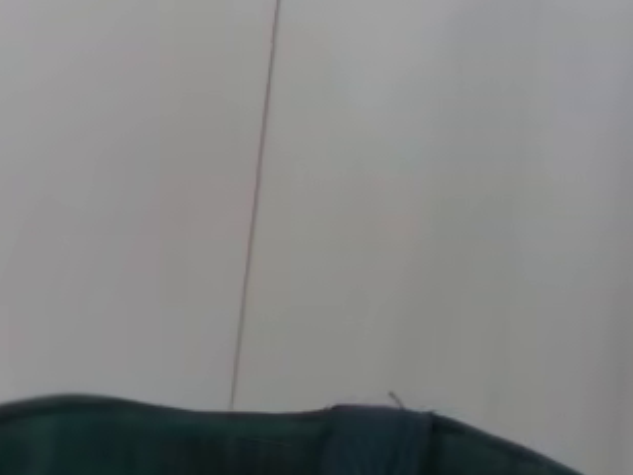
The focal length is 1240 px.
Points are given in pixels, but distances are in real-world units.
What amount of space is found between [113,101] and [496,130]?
1.402ft

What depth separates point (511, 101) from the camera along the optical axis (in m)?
1.004

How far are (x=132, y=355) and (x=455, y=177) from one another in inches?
14.32

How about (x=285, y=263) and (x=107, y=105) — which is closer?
(x=107, y=105)

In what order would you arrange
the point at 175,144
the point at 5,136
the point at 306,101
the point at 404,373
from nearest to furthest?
the point at 5,136, the point at 175,144, the point at 306,101, the point at 404,373

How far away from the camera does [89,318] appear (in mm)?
622

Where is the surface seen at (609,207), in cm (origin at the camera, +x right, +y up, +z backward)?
(27.3, 2.7, -118.0)

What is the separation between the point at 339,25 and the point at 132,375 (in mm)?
282

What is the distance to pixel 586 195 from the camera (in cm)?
113.3

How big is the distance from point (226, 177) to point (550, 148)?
0.438 metres

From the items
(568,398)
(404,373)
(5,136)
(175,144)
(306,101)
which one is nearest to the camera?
(5,136)

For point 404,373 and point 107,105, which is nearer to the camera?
point 107,105

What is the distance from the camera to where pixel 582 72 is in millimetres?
1123

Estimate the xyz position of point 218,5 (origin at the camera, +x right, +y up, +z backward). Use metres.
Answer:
(-0.055, 0.130, -0.703)

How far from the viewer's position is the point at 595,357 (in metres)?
1.158

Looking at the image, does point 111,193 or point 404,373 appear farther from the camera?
point 404,373

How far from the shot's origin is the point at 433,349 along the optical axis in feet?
2.988

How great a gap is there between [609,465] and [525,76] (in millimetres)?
400

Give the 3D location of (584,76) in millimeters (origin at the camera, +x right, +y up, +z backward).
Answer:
(237, 142, -1124)

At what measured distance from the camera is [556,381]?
3.574 feet

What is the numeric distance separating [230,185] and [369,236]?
0.152 meters

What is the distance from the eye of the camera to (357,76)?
82.3 cm

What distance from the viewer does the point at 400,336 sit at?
87.2 centimetres
